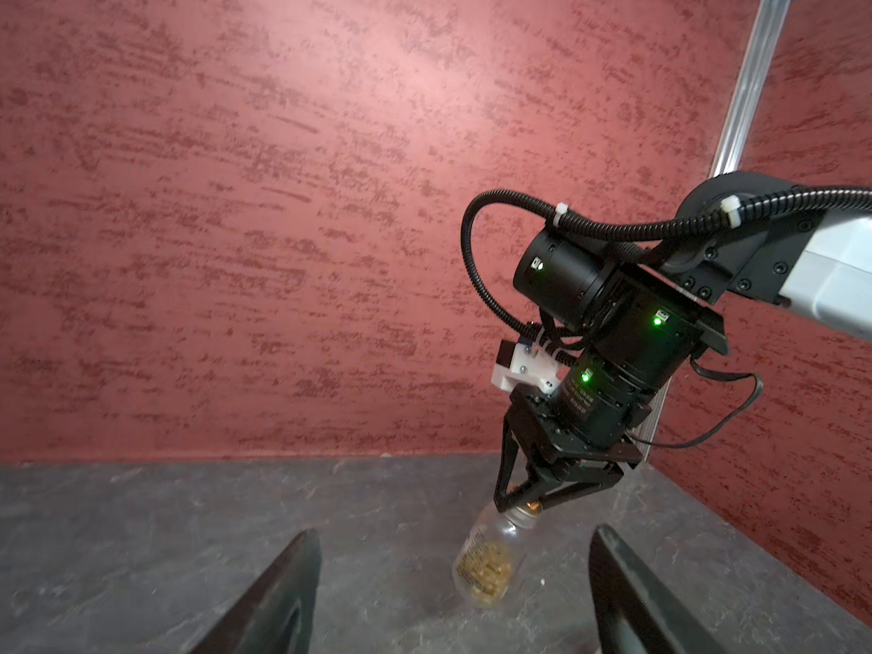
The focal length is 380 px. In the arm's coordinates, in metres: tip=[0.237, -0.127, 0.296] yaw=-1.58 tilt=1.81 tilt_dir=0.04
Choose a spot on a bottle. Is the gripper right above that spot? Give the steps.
Bottle: pixel (489, 560)
Spot straight below the gripper: below the image
Offset right in the image ≈ 0.070 m
Offset up in the image ≈ 0.196 m
Image right, in the arm's axes = (cos(yaw), sin(yaw)) = (cos(-1.58), sin(-1.58)) = (-0.009, -1.000)
Image up, in the arm's axes = (-sin(yaw), cos(yaw)) = (1.000, -0.009)
Move = offset right · image right + offset up · image up = 0.070 · (-0.009, -1.000) + 0.196 · (1.000, -0.009) = (0.195, -0.072) m
Target = tip + move = (0.237, -0.127) + (0.195, -0.072) = (0.432, -0.199) m
Length of the move = √(0.195² + (-0.072)²) = 0.208 m
Lined up (within 0.02 m)? 0.208 ≥ 0.02, so no
